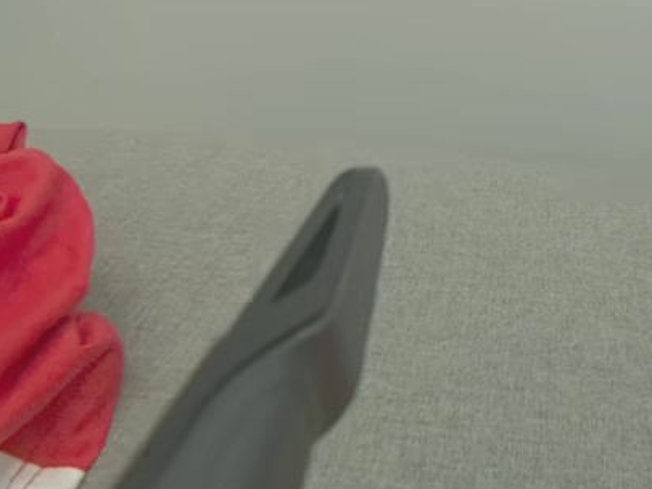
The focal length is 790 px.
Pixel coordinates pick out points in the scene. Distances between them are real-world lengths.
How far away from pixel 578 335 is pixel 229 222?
0.169m

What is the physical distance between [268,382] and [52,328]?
0.213 meters

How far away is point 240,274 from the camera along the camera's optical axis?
0.345m

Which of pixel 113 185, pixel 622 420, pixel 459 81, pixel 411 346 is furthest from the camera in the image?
pixel 459 81

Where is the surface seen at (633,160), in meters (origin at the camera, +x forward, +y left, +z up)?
(0.694, -0.280, 0.074)

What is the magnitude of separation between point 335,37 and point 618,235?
44.0 centimetres

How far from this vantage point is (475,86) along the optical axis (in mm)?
707

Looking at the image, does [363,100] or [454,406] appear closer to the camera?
[454,406]

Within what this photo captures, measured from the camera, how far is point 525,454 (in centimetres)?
24.8

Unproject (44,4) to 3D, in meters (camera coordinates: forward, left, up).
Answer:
(0.805, 0.255, 0.225)

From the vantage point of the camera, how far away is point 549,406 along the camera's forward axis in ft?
0.862

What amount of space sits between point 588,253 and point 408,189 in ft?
0.331

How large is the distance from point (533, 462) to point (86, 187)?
0.270 m

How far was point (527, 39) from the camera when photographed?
2.180ft

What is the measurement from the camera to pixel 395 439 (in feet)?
0.853

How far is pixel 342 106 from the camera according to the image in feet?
2.506

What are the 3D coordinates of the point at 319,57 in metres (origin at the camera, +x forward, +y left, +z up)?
(0.742, 0.007, 0.171)

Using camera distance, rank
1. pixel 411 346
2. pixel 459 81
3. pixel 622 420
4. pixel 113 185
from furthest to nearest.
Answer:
pixel 459 81
pixel 113 185
pixel 411 346
pixel 622 420

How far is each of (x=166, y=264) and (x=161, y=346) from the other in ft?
0.177

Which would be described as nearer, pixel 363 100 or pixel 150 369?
pixel 150 369

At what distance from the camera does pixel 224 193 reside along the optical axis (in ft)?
1.338

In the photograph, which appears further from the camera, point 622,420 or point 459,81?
point 459,81

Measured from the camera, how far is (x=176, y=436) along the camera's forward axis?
0.074 meters
